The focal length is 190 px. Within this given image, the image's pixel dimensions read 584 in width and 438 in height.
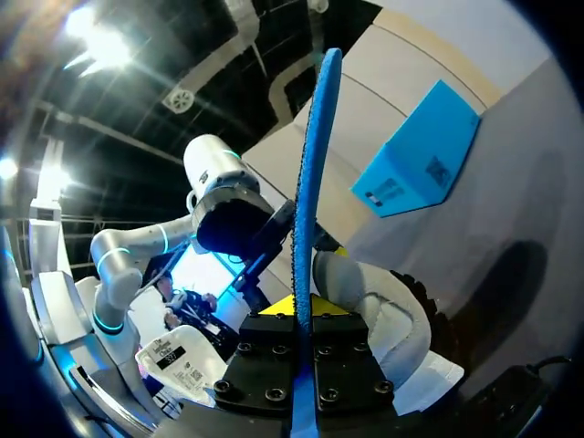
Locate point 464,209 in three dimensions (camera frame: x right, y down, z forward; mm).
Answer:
(215, -20, 194)

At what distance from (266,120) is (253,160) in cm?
376.3

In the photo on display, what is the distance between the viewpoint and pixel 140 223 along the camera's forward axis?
3.562 metres

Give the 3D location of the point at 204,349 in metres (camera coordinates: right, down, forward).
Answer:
(-0.097, 0.121, 0.139)

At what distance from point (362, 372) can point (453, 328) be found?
0.357 feet

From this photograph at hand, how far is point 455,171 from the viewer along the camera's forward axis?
0.863ft

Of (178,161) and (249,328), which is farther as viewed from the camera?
(178,161)

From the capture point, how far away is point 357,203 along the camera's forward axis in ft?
5.632

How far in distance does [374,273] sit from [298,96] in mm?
5743

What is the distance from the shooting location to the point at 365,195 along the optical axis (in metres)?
0.558

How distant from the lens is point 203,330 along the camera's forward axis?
1.262 metres

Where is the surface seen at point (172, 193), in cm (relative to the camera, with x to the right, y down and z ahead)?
(-341.5, -78.7, 404.8)

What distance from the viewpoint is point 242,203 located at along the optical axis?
0.585 feet

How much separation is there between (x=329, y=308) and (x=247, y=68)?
474.1 centimetres

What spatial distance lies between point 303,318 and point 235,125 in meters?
5.128

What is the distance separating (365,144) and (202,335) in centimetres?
195.2

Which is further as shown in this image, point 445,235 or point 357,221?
point 357,221

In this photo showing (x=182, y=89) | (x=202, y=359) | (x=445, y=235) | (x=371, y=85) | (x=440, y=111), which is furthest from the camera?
(x=182, y=89)

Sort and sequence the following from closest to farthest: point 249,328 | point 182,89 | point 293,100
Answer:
point 249,328
point 182,89
point 293,100

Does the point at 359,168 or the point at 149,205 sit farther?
the point at 149,205

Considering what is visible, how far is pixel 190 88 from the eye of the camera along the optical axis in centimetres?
264.6

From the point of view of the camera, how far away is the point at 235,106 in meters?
3.722

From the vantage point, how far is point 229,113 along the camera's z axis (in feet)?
12.383
